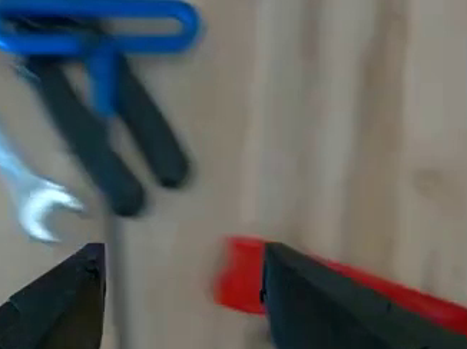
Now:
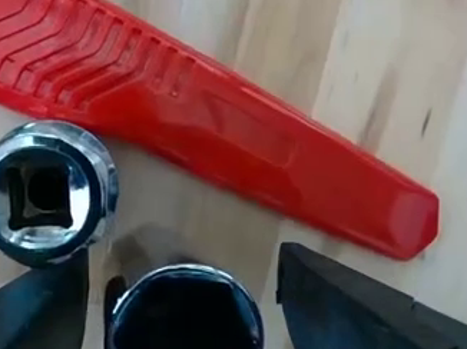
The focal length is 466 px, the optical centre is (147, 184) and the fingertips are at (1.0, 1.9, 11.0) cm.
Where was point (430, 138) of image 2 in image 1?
[460, 280]
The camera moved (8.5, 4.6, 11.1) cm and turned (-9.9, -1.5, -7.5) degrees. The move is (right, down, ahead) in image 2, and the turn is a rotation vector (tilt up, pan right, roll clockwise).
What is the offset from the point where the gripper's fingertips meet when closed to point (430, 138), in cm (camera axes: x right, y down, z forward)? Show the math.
In image 1: (460, 280)
Lens distortion: small
With the camera's turn undone = (460, 280) rotated by (9.9, 1.5, 7.5) degrees = (459, 239)
Shift in y = 239 - 138 = 101 px
Pixels from centre = 239 - 184 = 55 px
Depth = (focal length · move down - pixels from centre · move ahead) / shift = (466 · 4.6 - 55 · 11.1) / 101 = (2143.6 - 610.5) / 101 = 1533.1 / 101 = 15.2 cm
Right of the camera = (x - centre x) · depth / focal length = (430 - 147) · 15.2 / 466 = 9.2 cm
Down from the camera = (y - centre y) · depth / focal length = (138 - 184) · 15.2 / 466 = -1.5 cm
From the fingertips = (right, down, depth) - fingertips = (9.2, -1.5, 15.2) - (1.0, 1.9, 11.0) = (8.2, -3.4, 4.2) cm
If I closed now, would that point be between the fingertips? no
